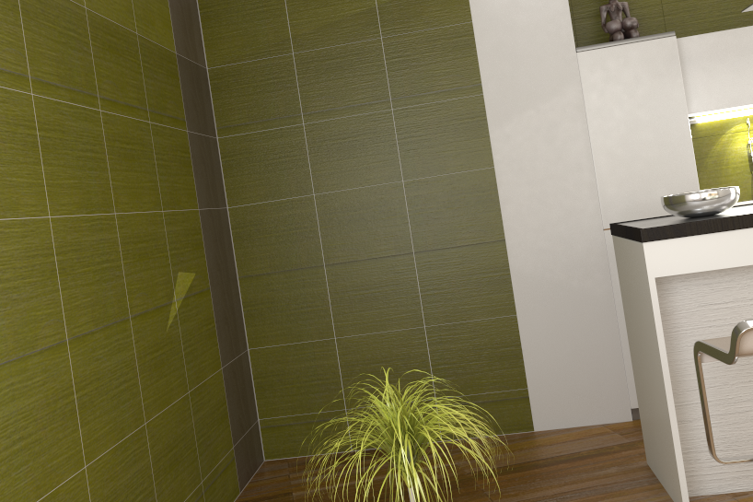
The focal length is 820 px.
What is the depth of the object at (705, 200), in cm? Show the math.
Endpoints: (663, 207), (739, 195)
Real span ≈ 32.9 cm
Span in pixels = √((739 − 663)² + (207 − 195)²) = 77 px
Distance from the camera = focal length × real span ÷ span in pixels = 820 × 32.9 ÷ 77 = 350.4 cm
